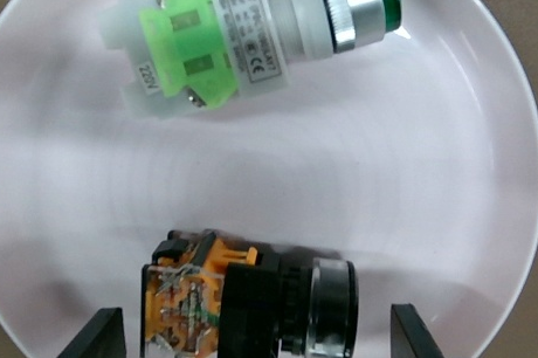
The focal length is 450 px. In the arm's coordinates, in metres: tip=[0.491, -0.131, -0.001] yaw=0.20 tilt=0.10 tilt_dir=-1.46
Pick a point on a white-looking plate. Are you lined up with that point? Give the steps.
White-looking plate: at (397, 158)
Going straight down, the gripper lands at: (256, 314)
Offset right in the picture ≈ 0.049 m
Offset up in the picture ≈ 0.057 m
Picture right, in the arm's axes = (cos(yaw), sin(yaw)) = (cos(0.20), sin(0.20)) = (0.980, 0.199)
Picture up, in the arm's axes = (-sin(yaw), cos(yaw)) = (-0.199, 0.980)
Move = offset right × picture right + offset up × picture up = 0.049 × (0.980, 0.199) + 0.057 × (-0.199, 0.980) = (0.037, 0.066) m
Goal = tip + move = (0.491, -0.131) + (0.037, 0.066) = (0.528, -0.065) m
Distance to move = √(0.037² + 0.066²) = 0.076 m
Lined up (within 0.02 m)? 0.076 ≥ 0.02, so no
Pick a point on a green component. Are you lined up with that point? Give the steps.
Green component: at (184, 36)
Going straight down, the gripper lands at: (256, 314)
Offset right in the picture ≈ -0.015 m
Offset up in the picture ≈ 0.098 m
Picture right, in the arm's axes = (cos(yaw), sin(yaw)) = (cos(0.20), sin(0.20)) = (0.980, 0.199)
Picture up, in the arm's axes = (-sin(yaw), cos(yaw)) = (-0.199, 0.980)
Move = offset right × picture right + offset up × picture up = -0.015 × (0.980, 0.199) + 0.098 × (-0.199, 0.980) = (-0.034, 0.093) m
Goal = tip + move = (0.491, -0.131) + (-0.034, 0.093) = (0.457, -0.038) m
Distance to move = √((-0.034)² + 0.093²) = 0.099 m
Lined up (within 0.02 m)? 0.099 ≥ 0.02, so no
